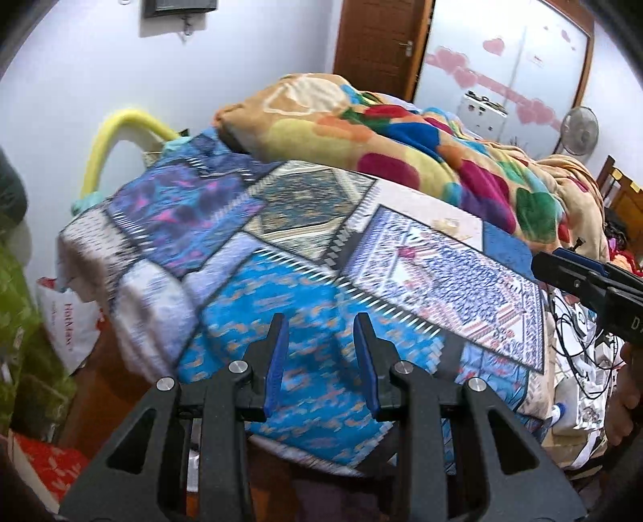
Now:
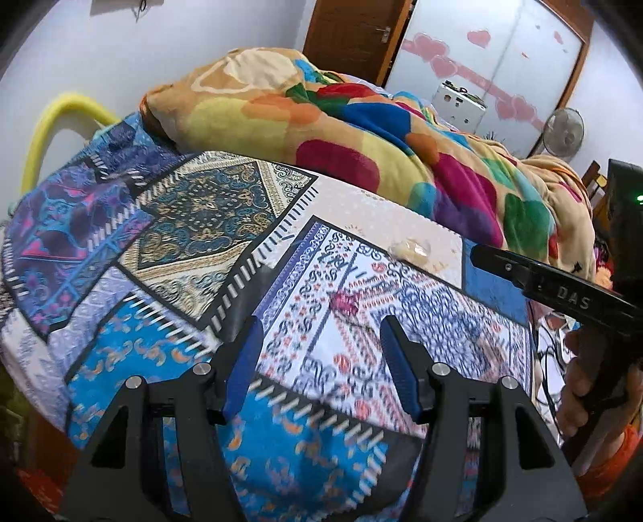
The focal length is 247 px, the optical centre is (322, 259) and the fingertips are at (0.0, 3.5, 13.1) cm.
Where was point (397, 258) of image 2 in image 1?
[436, 230]
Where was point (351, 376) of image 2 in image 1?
[415, 292]
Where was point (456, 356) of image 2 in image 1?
[481, 290]
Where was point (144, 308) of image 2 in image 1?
[273, 256]
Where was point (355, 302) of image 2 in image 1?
[412, 253]
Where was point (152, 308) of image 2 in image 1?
[280, 255]
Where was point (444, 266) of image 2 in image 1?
[469, 237]
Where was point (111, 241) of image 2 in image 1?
[232, 217]
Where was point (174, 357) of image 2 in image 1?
[302, 282]
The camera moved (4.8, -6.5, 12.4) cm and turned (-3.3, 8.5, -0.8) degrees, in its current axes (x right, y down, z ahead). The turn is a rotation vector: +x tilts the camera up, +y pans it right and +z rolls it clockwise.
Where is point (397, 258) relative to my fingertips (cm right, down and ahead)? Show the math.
Same point in image 1: (436, 230)
Lens distortion: too large to triangulate
Estimated depth ≈ 26.1 cm
Right of the camera ≈ 8.2 cm
Down from the camera ≈ -0.1 cm
Offset = (right, down, depth) − fingertips = (8.2, -0.1, 26.1) − (0.0, 3.5, 13.1) = (8.2, -3.6, 13.0) cm
Would closing now pinch that exact spot? no
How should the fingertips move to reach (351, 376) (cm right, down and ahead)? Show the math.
Same point in image 1: (415, 292)
Lens distortion: too large to triangulate
Estimated depth ≈ 17.4 cm
Right of the camera ≈ 2.2 cm
Down from the camera ≈ 9.0 cm
Offset = (right, down, depth) − fingertips = (2.2, 9.0, 17.4) − (0.0, 3.5, 13.1) = (2.2, 5.5, 4.3) cm
Would closing now pinch that exact spot? no
